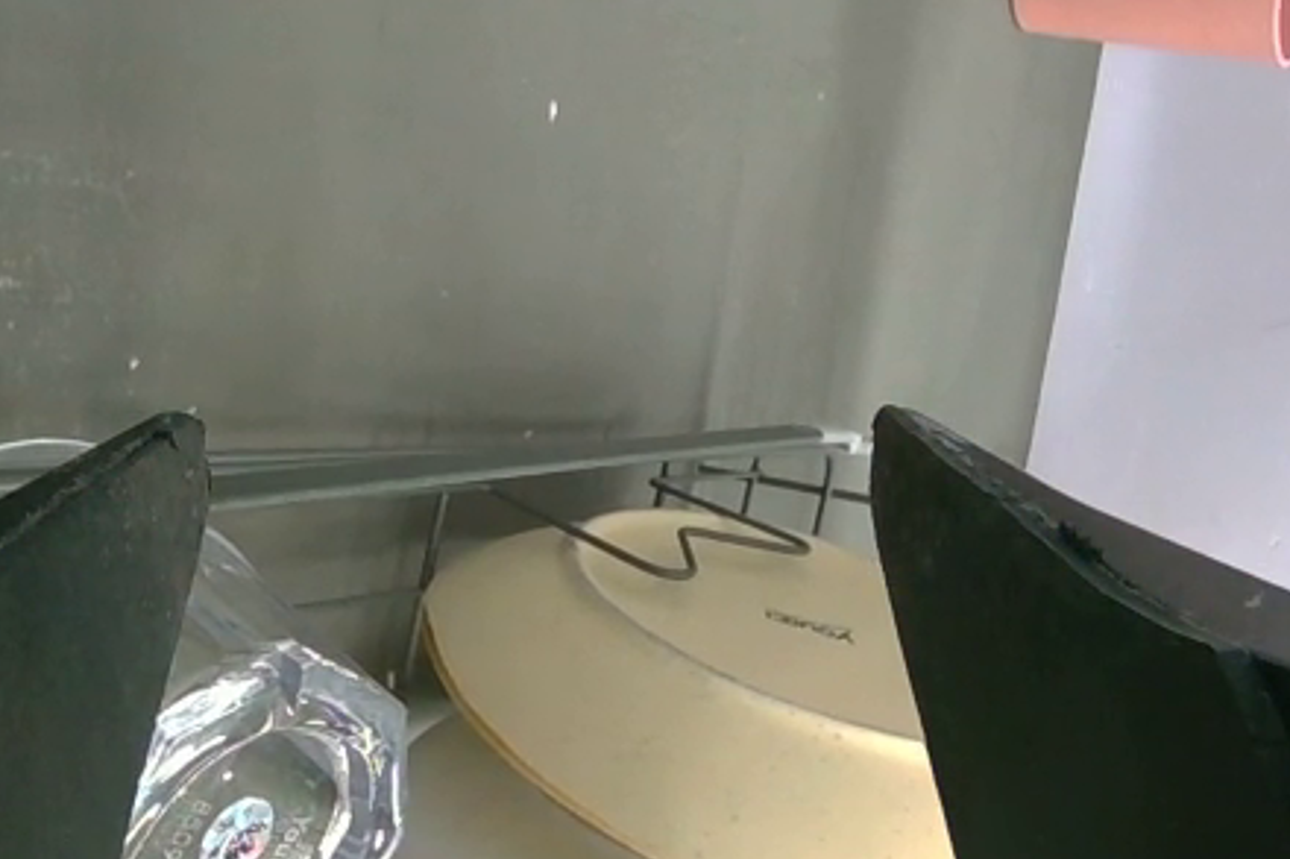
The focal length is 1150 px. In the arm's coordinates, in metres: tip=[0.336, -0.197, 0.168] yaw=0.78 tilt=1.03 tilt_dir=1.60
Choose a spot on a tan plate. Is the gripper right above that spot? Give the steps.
Tan plate: at (722, 716)
Where the gripper would land: (24, 296)
Offset right in the image ≈ 0.085 m
Offset up in the image ≈ -0.088 m
Image right, in the arm's axes = (cos(yaw), sin(yaw)) = (cos(0.78), sin(0.78)) = (0.711, 0.703)
Image up, in the arm's axes = (-sin(yaw), cos(yaw)) = (-0.703, 0.711)
Move = offset right × image right + offset up × image up = 0.085 × (0.711, 0.703) + (-0.088) × (-0.703, 0.711) = (0.122, -0.003) m
New position = tip + move = (0.336, -0.197) + (0.122, -0.003) = (0.458, -0.200) m
Distance to move = √(0.122² + (-0.003)²) = 0.122 m
Lined up (within 0.02 m)? 0.122 ≥ 0.02, so no
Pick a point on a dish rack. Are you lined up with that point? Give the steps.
Dish rack: at (766, 482)
Where the gripper would land: (24, 296)
Offset right in the image ≈ 0.312 m
Offset up in the image ≈ -0.130 m
Image right, in the arm's axes = (cos(yaw), sin(yaw)) = (cos(0.78), sin(0.78)) = (0.711, 0.703)
Image up, in the arm's axes = (-sin(yaw), cos(yaw)) = (-0.703, 0.711)
Move = offset right × image right + offset up × image up = 0.312 × (0.711, 0.703) + (-0.130) × (-0.703, 0.711) = (0.313, 0.127) m
New position = tip + move = (0.336, -0.197) + (0.313, 0.127) = (0.649, -0.070) m
Distance to move = √(0.313² + 0.127²) = 0.338 m
Lined up (within 0.02 m)? 0.338 ≥ 0.02, so no
